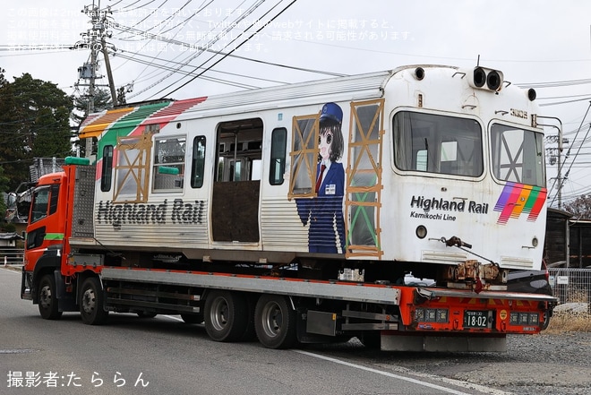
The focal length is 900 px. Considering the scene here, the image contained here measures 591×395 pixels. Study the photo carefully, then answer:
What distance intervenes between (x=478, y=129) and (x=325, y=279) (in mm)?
3049

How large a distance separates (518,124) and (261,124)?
12.3 ft

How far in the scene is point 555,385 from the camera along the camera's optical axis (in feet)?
32.3

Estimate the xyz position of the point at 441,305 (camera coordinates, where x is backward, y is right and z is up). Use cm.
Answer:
(-1132, 185, -137)

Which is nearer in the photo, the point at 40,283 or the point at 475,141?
the point at 475,141

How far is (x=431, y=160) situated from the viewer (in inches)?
455

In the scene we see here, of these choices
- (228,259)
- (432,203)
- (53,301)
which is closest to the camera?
(432,203)

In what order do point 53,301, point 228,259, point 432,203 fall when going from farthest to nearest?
point 53,301, point 228,259, point 432,203

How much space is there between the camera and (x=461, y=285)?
11703 mm

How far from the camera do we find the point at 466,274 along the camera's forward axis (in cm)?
1155

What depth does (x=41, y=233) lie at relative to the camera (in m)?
18.5

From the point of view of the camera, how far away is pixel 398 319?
1127 cm

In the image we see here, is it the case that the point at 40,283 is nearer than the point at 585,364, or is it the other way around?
the point at 585,364

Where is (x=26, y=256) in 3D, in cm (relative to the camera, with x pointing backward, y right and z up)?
(-1897, -570, -125)

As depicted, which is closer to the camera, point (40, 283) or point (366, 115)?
point (366, 115)

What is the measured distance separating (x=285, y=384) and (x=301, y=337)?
3.06 meters

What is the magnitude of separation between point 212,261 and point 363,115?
14.5ft

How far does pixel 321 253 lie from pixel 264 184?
1554 mm

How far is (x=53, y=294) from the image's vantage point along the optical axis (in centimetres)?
1809

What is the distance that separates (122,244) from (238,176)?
3009 mm

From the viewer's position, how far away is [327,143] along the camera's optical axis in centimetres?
1217

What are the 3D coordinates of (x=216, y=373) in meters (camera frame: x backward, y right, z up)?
(-10.44, -0.92, -2.06)

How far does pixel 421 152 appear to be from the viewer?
11492 millimetres
